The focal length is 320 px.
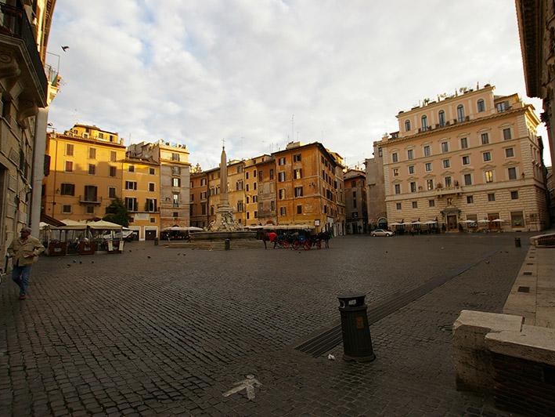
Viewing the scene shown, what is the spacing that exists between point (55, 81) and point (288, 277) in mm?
22516

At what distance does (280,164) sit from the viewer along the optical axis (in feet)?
168

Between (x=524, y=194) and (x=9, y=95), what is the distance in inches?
1987

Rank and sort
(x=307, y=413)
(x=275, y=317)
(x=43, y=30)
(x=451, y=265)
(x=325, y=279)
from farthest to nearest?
(x=43, y=30) → (x=451, y=265) → (x=325, y=279) → (x=275, y=317) → (x=307, y=413)

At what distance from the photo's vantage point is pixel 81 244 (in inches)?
859

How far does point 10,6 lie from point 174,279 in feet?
30.6

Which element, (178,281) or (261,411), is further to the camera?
(178,281)

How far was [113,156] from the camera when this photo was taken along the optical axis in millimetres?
47231

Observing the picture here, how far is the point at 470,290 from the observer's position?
7131 millimetres

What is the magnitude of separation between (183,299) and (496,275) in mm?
8561

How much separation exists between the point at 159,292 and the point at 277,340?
4597mm

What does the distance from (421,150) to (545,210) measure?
59.8ft

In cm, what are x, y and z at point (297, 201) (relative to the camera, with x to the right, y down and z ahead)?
(298, -115, 4858)

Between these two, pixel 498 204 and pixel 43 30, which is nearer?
pixel 43 30

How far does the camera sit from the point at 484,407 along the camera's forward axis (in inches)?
101

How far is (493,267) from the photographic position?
10.6 m

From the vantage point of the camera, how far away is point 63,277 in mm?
10843

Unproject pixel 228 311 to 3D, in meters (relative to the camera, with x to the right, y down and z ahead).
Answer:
(-0.92, 1.94, 6.01)

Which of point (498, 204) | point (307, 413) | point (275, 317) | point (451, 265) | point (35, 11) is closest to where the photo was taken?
point (307, 413)

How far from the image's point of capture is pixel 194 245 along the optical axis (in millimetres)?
27477

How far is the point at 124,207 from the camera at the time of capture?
4610cm

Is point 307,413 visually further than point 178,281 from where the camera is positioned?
No

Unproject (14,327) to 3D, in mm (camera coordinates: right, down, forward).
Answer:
(-4208, 1896, 5150)
